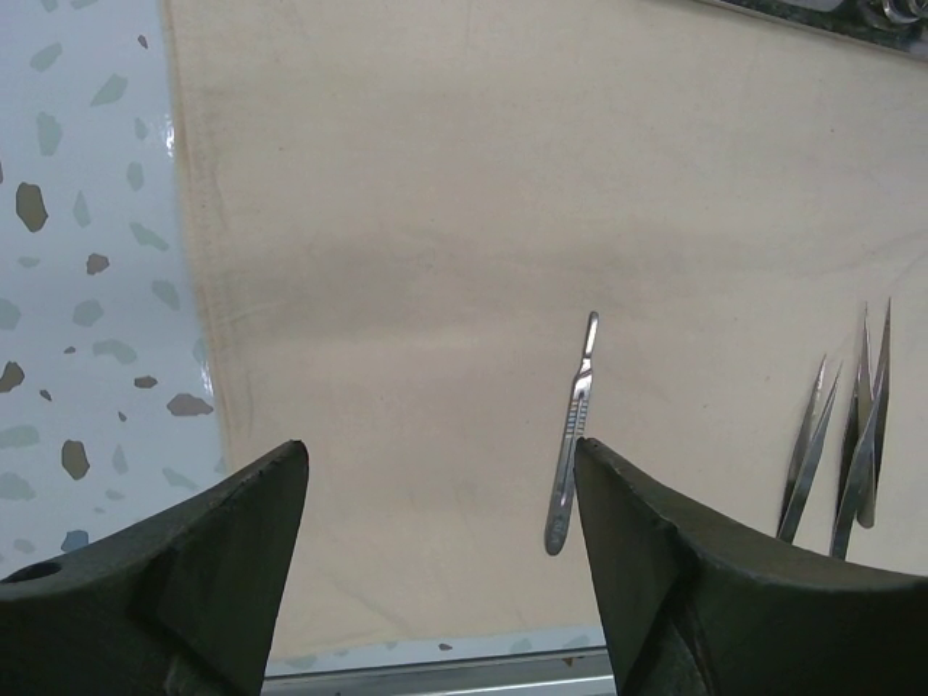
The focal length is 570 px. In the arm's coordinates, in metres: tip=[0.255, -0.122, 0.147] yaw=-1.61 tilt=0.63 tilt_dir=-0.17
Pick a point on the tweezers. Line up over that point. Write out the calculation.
Tweezers: at (848, 471)
Going straight down, the gripper lands at: (425, 343)
Error right in the image ≈ 0.241 m
Error up in the image ≈ -0.079 m
Image right, in the arm's axes = (cos(yaw), sin(yaw)) = (cos(-1.61), sin(-1.61)) = (-0.039, -0.999)
Image up, in the arm's axes = (-sin(yaw), cos(yaw)) = (0.999, -0.039)
Move = error right * image right + error up * image up = 0.241 * (-0.039, -0.999) + (-0.079) * (0.999, -0.039) = (-0.088, -0.238) m
Goal = tip + move = (0.255, -0.122) + (-0.088, -0.238) = (0.167, -0.360) m
Distance to move = sqrt((-0.088)^2 + (-0.238)^2) = 0.254 m
Lined up before moving (within 0.02 m)? 0.254 >= 0.02, so no
